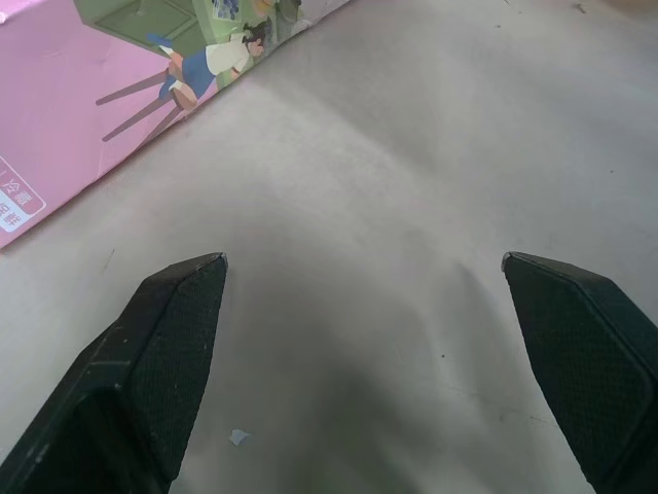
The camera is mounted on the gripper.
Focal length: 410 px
How much further from the lens than the spot at pixel <168, 379> is the spot at pixel <154, 145>, in mm?
65
Measure the straight-line distance from the spot at pixel <385, 357> to the pink packet at pixel <62, 114>. (Unit: mm)
104
Which is farther away in this picture, the pink packet at pixel <62, 114> or the spot at pixel <546, 362>?
pink packet at pixel <62, 114>
Hey, which is nearer the camera, the spot at pixel <367, 179> or the spot at pixel <99, 251>?
spot at pixel <99, 251>
